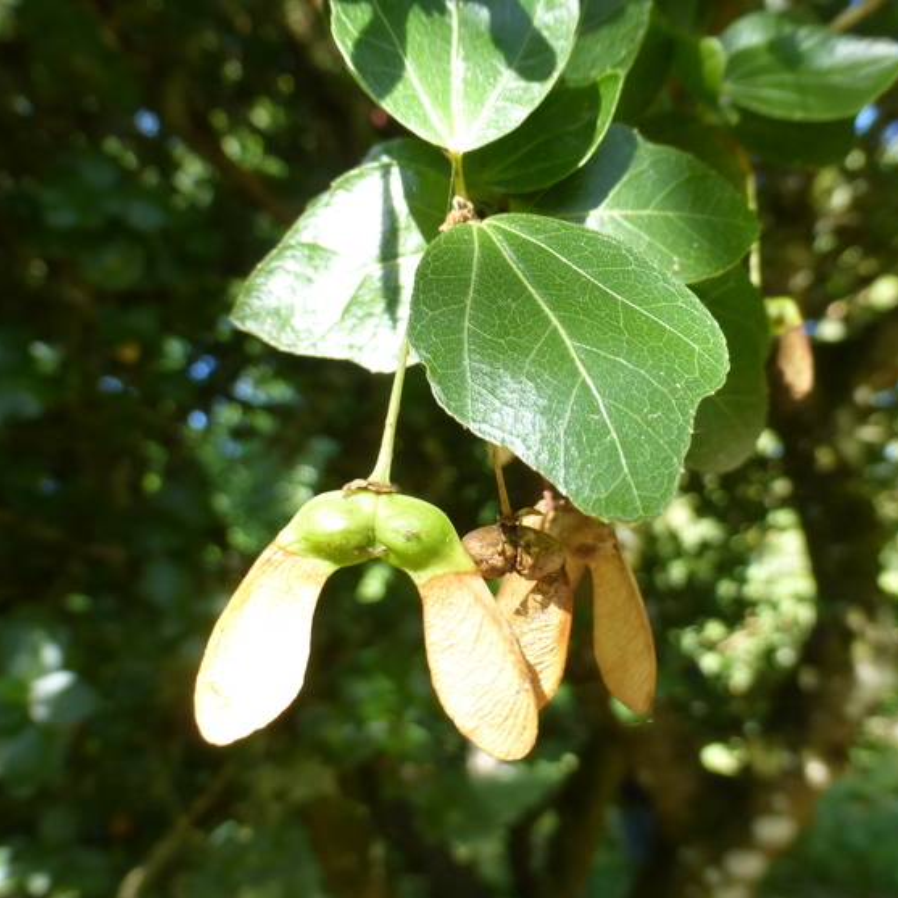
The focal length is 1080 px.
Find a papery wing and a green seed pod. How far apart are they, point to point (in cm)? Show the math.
Papery wing: pixel (260, 645), depth ≈ 12.6 cm
Green seed pod: pixel (334, 529), depth ≈ 12.9 cm
Gap across the image ≈ 1.6 cm
Depth gap = 12.9 − 12.6 = 0.3 cm
Total distance = √(gap across the image² + depth gap²) = √(1.6² + 0.3²) = 1.6 cm
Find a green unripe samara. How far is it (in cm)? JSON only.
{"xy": [376, 532], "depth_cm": 12.9}
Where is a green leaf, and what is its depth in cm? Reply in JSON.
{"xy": [566, 357], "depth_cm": 12.6}
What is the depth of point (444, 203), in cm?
14.8
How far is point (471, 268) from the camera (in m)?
0.13
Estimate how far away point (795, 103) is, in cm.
18.4
